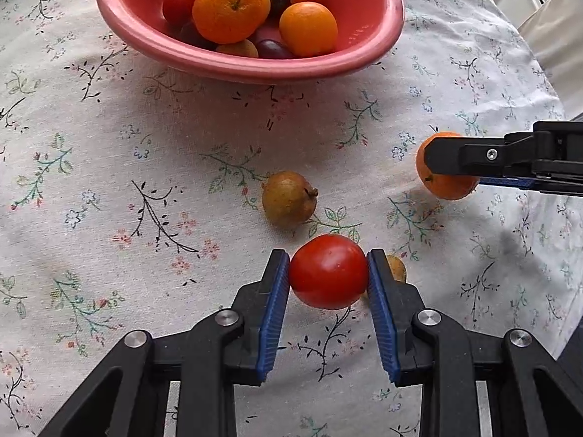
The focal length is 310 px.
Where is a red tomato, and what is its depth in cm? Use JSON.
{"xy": [329, 272], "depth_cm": 10.8}
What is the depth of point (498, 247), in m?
0.211
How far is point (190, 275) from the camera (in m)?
0.136
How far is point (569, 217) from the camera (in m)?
0.284
